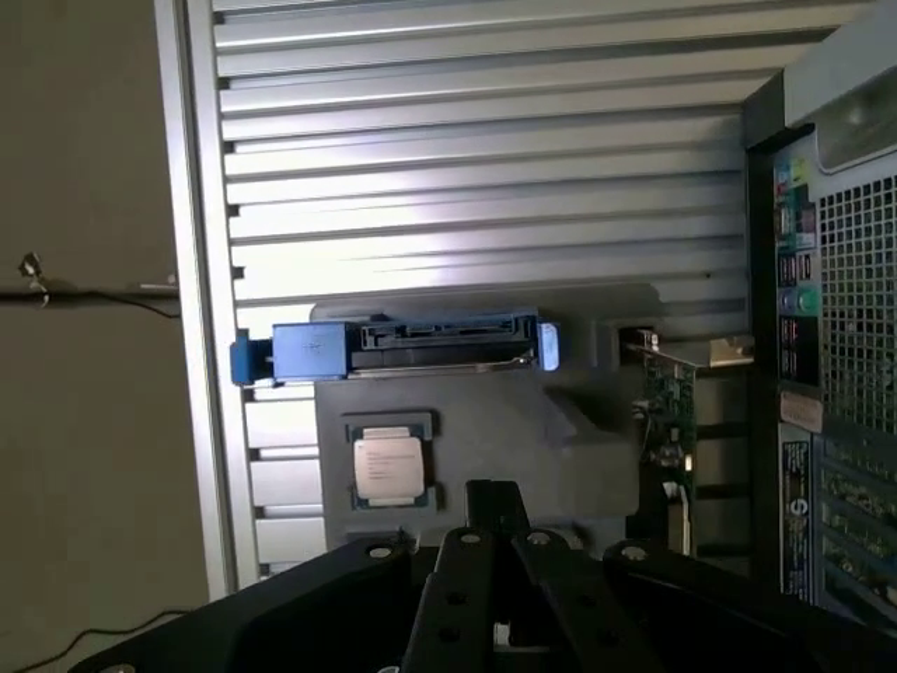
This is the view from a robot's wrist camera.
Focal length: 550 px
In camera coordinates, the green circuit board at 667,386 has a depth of 281 mm.
